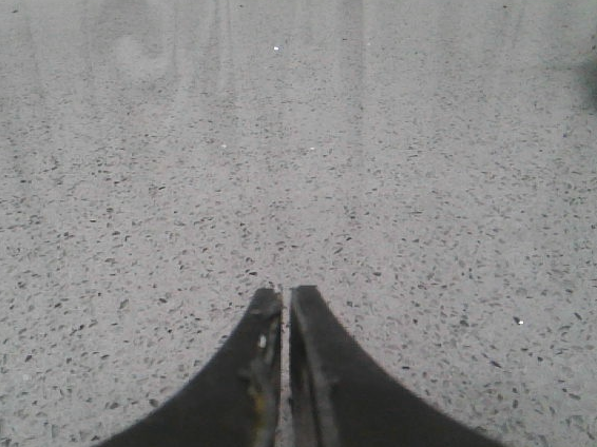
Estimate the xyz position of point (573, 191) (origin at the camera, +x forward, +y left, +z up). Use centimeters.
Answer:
(24.3, -12.5, 1.5)

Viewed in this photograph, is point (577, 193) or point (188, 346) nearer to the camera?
point (188, 346)

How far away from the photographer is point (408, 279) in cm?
19.5

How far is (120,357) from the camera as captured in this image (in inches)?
6.51

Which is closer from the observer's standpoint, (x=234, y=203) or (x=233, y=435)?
(x=233, y=435)

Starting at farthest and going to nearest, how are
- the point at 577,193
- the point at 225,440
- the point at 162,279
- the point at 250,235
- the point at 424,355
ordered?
the point at 577,193 > the point at 250,235 > the point at 162,279 > the point at 424,355 > the point at 225,440

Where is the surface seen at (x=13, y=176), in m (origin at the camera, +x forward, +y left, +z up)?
(0.253, 0.140, 0.023)

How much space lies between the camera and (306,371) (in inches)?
3.46

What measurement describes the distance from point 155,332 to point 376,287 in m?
0.079

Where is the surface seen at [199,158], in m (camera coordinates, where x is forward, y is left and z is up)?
(0.267, 0.051, 0.034)

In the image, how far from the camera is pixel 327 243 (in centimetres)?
21.2

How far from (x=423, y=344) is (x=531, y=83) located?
245mm

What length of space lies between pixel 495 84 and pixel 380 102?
83mm

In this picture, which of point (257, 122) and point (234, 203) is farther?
point (257, 122)

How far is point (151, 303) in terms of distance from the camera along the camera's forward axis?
184 mm

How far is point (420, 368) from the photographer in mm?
164

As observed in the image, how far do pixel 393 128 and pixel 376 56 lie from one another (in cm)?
12.2

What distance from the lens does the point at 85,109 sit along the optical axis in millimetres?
317

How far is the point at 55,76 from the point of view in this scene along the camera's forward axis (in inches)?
14.21

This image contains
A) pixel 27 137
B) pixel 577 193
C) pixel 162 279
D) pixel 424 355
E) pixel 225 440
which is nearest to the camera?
pixel 225 440

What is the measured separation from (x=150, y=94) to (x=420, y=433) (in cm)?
31.4

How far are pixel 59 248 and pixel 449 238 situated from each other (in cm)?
15.8

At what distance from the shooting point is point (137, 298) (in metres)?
0.186
